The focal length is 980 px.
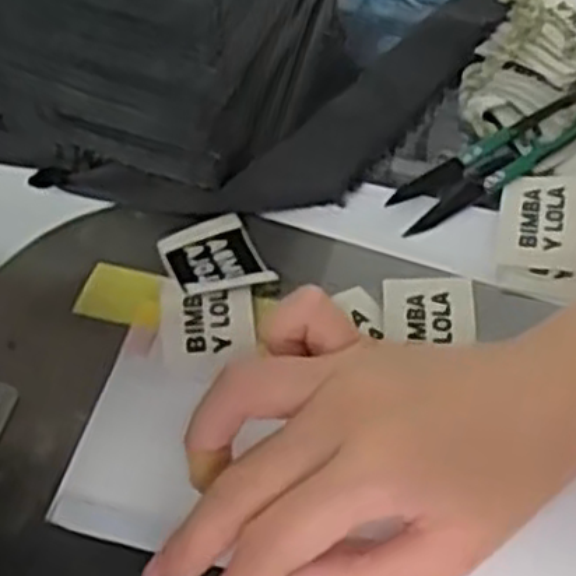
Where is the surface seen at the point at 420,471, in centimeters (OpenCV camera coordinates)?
(3.8, 5.3, 27.9)

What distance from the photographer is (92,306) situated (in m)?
0.384

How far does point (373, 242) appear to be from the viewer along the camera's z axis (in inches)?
15.50

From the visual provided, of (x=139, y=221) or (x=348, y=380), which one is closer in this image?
(x=348, y=380)

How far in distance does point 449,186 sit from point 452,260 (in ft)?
0.119

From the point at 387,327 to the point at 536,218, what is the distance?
3.11 inches

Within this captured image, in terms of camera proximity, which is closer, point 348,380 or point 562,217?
point 348,380

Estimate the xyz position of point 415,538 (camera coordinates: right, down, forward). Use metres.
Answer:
(0.039, 0.076, 0.292)

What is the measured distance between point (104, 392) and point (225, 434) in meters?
0.083

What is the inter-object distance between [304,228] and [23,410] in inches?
5.12

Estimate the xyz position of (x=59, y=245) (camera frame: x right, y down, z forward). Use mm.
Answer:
(-91, -17, 404)

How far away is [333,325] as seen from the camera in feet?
1.015

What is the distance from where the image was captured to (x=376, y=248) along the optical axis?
1.285 feet

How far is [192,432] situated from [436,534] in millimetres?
80

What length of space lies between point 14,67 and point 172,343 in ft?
0.398

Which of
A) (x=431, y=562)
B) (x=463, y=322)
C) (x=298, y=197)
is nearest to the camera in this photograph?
(x=431, y=562)

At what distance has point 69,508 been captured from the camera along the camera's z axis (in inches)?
13.29

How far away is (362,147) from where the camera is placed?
0.420 m

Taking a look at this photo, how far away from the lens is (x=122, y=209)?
1.344ft

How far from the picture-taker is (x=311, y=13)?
448 millimetres

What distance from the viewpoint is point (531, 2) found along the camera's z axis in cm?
43.4

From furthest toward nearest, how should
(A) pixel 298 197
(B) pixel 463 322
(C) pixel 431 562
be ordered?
1. (A) pixel 298 197
2. (B) pixel 463 322
3. (C) pixel 431 562

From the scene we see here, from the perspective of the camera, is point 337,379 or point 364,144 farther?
point 364,144
